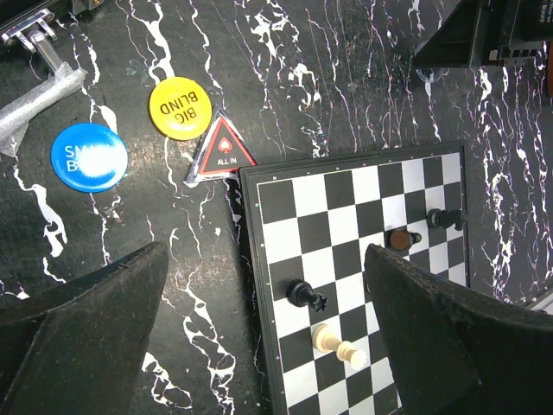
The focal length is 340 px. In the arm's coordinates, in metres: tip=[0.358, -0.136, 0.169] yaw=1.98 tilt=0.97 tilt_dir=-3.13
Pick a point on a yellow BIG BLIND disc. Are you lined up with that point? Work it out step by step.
Yellow BIG BLIND disc: at (179, 103)
Spot straight below the gripper: (178, 229)
Gap right in the image: about -0.003 m
Gap up in the image: about 0.102 m
Image right, in the arm's axes = (cos(yaw), sin(yaw)) = (cos(1.98), sin(1.98)) = (-0.398, 0.917)
Image up, in the arm's axes = (-sin(yaw), cos(yaw)) = (-0.917, -0.398)
Move = gap right * image right + gap up * image up = -0.003 * (-0.398, 0.917) + 0.102 * (-0.917, -0.398) = (-0.092, -0.043) m
Goal = tip + move = (0.358, -0.136) + (-0.092, -0.043) = (0.266, -0.179) m
Distance to move = sqrt((-0.092)^2 + (-0.043)^2) = 0.102 m
Lined up (within 0.02 m)? 0.102 >= 0.02, so no
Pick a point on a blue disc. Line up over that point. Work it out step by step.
Blue disc: at (89, 156)
Spot straight below the gripper: (178, 229)
Gap right in the image: about -0.067 m
Gap up in the image: about 0.055 m
Image right, in the arm's axes = (cos(yaw), sin(yaw)) = (cos(1.98), sin(1.98)) = (-0.398, 0.917)
Image up, in the arm's axes = (-sin(yaw), cos(yaw)) = (-0.917, -0.398)
Move = gap right * image right + gap up * image up = -0.067 * (-0.398, 0.917) + 0.055 * (-0.917, -0.398) = (-0.024, -0.083) m
Goal = tip + move = (0.358, -0.136) + (-0.024, -0.083) = (0.334, -0.219) m
Distance to move = sqrt((-0.024)^2 + (-0.083)^2) = 0.086 m
Lined up already (within 0.02 m)? 0.086 >= 0.02, so no
